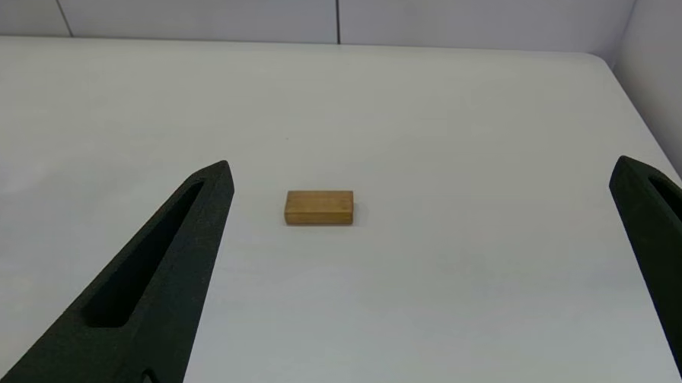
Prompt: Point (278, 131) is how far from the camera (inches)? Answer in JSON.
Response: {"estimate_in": 19.6}

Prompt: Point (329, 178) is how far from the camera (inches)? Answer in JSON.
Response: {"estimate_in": 17.3}

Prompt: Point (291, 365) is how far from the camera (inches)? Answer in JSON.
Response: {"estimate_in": 12.1}

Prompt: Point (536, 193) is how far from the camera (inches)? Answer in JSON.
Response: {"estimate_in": 16.4}

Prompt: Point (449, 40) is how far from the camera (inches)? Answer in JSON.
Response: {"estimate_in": 24.2}

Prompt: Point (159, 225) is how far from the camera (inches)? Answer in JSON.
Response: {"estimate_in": 3.8}

